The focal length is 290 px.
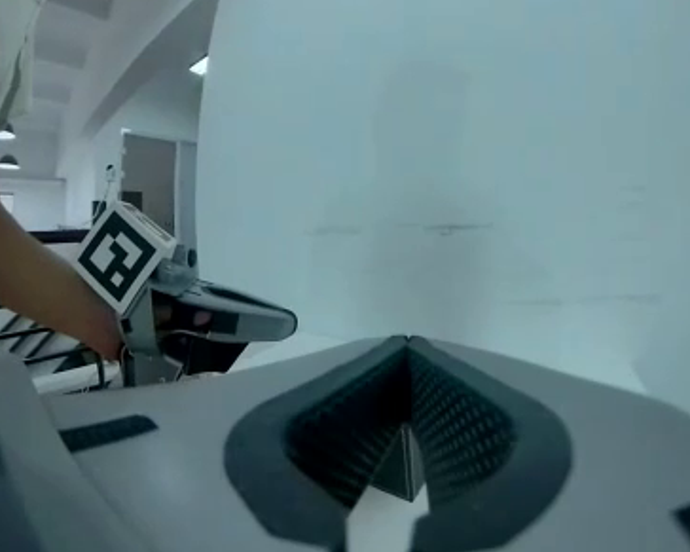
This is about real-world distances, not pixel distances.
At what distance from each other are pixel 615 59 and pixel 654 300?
470 mm

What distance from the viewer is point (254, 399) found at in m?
0.08

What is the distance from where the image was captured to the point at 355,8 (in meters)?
0.56

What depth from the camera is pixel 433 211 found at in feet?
1.84

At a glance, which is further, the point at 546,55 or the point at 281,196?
the point at 281,196

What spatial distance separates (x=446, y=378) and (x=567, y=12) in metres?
0.70

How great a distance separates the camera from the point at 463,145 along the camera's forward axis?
1.619ft

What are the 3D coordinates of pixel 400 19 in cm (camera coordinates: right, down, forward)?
(10.8, -60.0, 49.8)

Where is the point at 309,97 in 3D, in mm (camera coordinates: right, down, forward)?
(-114, -475, 689)

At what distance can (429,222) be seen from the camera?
57.2 centimetres

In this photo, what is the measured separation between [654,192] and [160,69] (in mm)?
2616

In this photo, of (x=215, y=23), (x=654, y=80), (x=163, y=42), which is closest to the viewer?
(x=654, y=80)

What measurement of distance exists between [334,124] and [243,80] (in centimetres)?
47.7

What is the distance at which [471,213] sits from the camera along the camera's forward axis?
517 mm

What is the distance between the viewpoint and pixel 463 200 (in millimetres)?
519

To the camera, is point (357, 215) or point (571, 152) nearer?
point (571, 152)

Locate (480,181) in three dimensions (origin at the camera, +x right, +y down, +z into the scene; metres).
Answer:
(0.262, -0.178, 0.491)

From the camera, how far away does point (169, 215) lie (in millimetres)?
4278

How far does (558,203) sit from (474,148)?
19.6 cm

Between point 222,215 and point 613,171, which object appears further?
point 222,215

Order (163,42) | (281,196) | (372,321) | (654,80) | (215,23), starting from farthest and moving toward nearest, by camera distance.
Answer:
(163,42) → (215,23) → (281,196) → (372,321) → (654,80)

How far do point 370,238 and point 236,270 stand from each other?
54.8cm

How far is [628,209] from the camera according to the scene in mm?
345
